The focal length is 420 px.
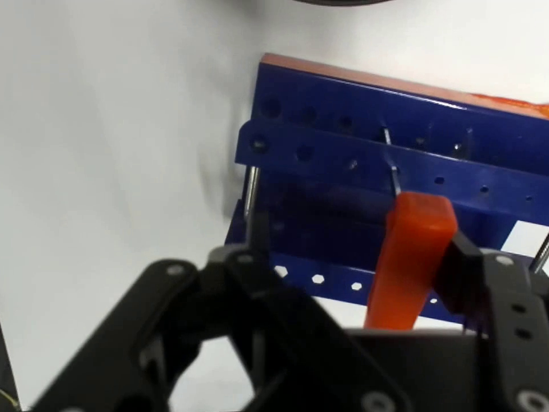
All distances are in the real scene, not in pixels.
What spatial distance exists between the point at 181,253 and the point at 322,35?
0.20 metres

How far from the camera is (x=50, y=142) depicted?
303 mm

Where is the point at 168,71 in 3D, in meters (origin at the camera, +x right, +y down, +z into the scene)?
(-0.069, -0.088, 0.274)

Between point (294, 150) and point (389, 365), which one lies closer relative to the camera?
point (389, 365)

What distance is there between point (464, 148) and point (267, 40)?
13.2 centimetres

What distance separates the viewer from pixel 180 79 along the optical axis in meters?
0.28

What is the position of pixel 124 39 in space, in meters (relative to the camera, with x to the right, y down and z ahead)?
(-0.095, -0.106, 0.267)

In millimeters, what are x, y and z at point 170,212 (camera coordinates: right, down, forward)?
(-80, 5, 322)

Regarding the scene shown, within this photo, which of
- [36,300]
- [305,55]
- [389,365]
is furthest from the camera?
[36,300]

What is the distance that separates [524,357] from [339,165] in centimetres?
13.3

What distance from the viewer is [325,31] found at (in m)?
0.25

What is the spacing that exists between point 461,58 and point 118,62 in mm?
217

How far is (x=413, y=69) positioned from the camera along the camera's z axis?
0.26 metres

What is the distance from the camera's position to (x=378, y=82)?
0.23m

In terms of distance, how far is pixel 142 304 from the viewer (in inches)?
3.89

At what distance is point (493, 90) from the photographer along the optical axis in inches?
10.29

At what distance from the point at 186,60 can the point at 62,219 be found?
0.16 metres

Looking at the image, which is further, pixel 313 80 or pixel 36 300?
pixel 36 300

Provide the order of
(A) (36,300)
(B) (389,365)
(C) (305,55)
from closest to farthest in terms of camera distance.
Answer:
(B) (389,365) < (C) (305,55) < (A) (36,300)

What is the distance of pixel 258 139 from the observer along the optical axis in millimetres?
200

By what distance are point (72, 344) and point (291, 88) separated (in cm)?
31.4

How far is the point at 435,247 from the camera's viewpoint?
0.479 feet

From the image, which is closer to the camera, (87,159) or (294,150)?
(294,150)
